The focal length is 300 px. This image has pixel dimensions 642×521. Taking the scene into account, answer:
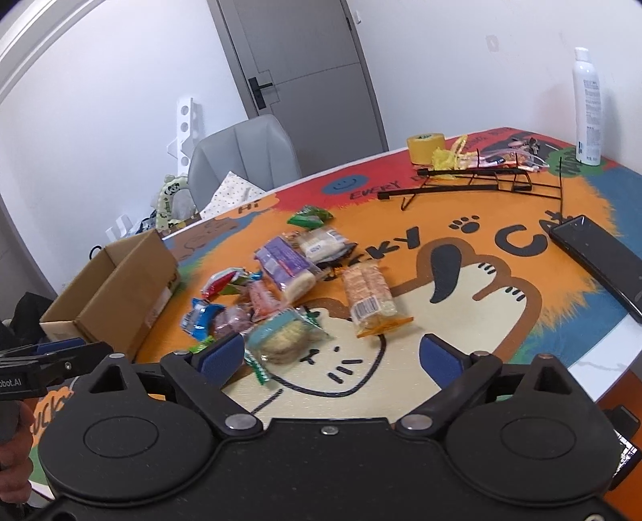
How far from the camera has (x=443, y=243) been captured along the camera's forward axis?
34.2cm

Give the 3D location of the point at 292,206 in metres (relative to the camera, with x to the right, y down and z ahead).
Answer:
(-0.072, -0.113, 0.572)

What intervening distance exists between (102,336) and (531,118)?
1.040 m

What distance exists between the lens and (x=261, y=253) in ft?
1.253

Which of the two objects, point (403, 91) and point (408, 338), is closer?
point (408, 338)

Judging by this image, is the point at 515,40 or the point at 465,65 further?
the point at 465,65

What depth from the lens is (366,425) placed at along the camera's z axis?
5.7cm

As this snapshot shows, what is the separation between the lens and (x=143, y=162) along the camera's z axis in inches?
70.60

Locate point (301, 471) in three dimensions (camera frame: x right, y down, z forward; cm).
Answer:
(-0.5, 3.6, 4.4)

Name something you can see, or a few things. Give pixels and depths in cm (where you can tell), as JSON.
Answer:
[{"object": "round cookie pack", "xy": [280, 341], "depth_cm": 26.2}, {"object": "black phone", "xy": [598, 261]}, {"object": "yellow tape roll", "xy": [425, 146], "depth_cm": 54.0}, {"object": "white spray bottle", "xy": [588, 108]}, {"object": "black wire rack", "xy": [477, 176]}]

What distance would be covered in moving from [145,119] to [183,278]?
1.890 m

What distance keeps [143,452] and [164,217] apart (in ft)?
6.504

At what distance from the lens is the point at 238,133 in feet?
3.742

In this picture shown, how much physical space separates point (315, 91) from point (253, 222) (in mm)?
1658

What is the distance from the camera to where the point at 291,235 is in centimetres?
42.6

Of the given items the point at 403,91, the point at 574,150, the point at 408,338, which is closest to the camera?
the point at 408,338

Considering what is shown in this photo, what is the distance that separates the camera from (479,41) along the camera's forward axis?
2.178 ft

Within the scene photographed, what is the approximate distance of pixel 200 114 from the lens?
1.730m
